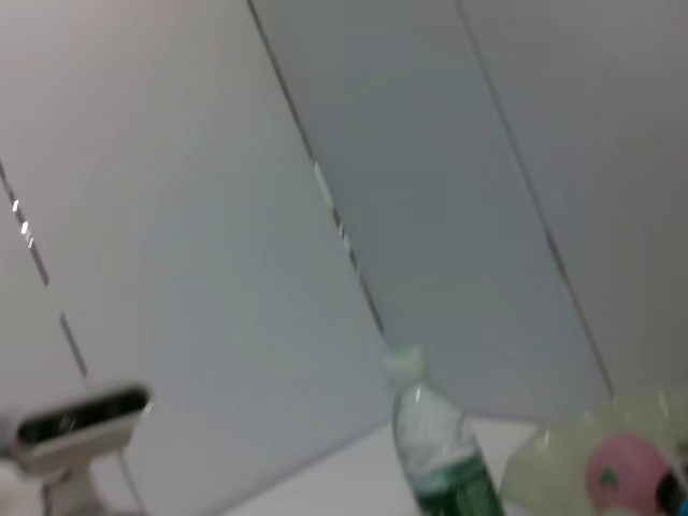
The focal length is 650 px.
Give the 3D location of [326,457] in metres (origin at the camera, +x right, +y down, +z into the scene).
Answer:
(-0.035, 0.280, 0.925)

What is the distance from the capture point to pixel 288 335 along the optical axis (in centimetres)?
92.6

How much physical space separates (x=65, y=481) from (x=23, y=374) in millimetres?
405

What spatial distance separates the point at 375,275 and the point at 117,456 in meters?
0.415

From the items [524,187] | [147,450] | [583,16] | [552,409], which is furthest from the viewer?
[147,450]

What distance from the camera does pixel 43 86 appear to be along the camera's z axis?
83.4cm

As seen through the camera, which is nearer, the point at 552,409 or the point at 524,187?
the point at 524,187

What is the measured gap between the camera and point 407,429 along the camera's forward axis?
0.471m

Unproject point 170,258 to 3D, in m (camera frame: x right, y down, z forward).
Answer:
(-0.241, -0.002, 0.870)

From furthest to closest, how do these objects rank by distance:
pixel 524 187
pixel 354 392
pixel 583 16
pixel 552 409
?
pixel 354 392 > pixel 552 409 > pixel 524 187 > pixel 583 16

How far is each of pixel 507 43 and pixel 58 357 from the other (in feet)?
2.053

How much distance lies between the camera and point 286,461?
906 millimetres

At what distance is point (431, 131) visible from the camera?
28.55 inches

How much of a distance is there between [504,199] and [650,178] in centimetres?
16.5

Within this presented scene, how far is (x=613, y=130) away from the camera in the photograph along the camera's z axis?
0.537 m

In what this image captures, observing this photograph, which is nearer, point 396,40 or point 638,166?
point 638,166

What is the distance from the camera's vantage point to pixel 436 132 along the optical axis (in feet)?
2.353

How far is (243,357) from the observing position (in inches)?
35.29

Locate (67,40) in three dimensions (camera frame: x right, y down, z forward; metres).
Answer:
(-0.368, -0.285, 0.854)

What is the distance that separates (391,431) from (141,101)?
1.873 ft

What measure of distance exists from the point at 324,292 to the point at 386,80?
334mm

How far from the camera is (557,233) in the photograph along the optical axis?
0.625m

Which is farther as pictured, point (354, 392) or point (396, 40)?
point (354, 392)
